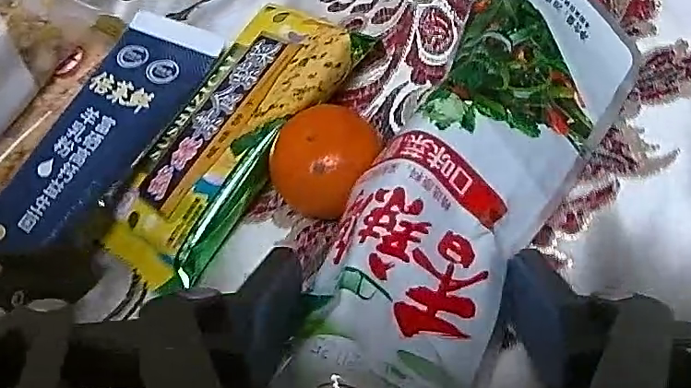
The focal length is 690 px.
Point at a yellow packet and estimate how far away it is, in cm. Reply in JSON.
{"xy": [288, 62], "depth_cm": 22.8}
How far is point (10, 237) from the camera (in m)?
0.189
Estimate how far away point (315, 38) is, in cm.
23.0
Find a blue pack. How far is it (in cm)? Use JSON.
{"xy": [160, 58], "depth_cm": 23.9}
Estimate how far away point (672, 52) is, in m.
0.200
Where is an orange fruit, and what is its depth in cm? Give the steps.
Location: (329, 146)
Opposite edges: (290, 205), (349, 110)
Size in the image = √((349 - 290)² + (205 - 110)²) = 112 px
True size ≈ 3.3 cm
Depth = focal length × true size / size in the image = 690 × 3.3 / 112 = 20.3 cm
